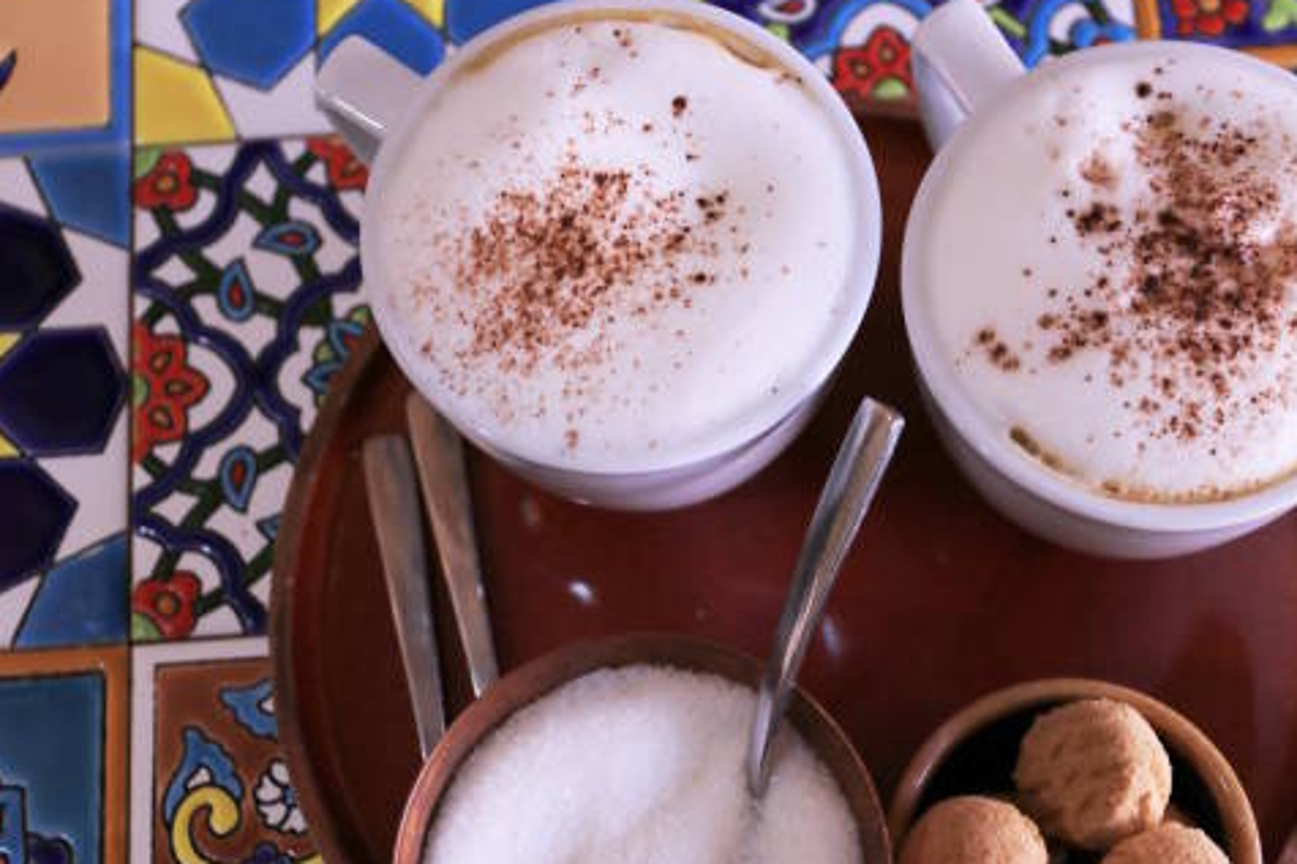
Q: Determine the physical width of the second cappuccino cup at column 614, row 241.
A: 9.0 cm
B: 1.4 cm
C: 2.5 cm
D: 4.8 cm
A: A
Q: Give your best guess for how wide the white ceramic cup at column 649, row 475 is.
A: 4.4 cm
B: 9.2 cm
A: B
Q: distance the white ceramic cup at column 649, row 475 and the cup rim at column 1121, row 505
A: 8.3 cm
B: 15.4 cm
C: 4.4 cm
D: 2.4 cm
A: A
